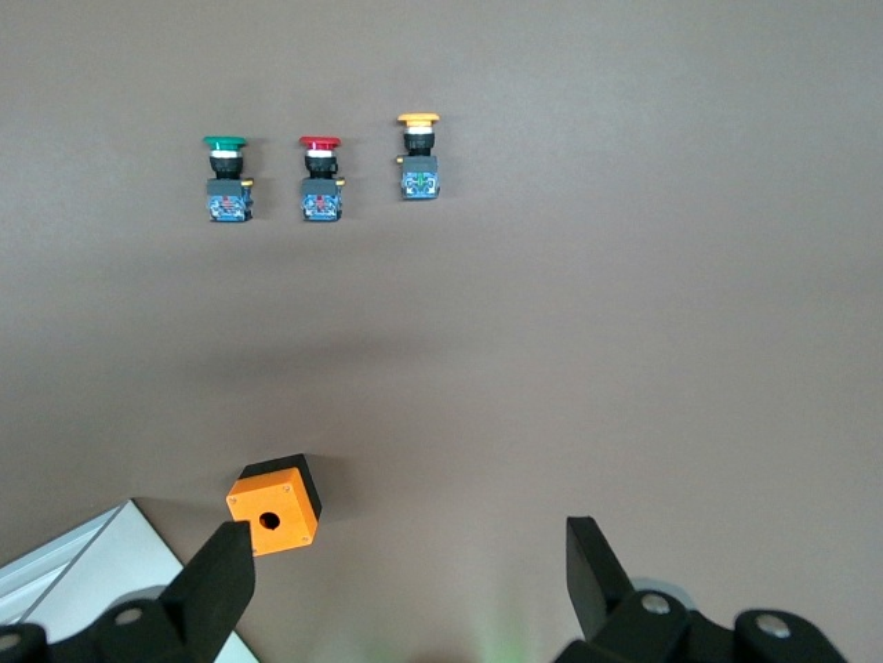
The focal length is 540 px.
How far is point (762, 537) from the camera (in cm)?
66.9
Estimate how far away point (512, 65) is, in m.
0.51
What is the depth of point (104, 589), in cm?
52.2
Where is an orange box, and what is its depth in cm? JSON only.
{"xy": [273, 496], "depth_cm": 55.4}
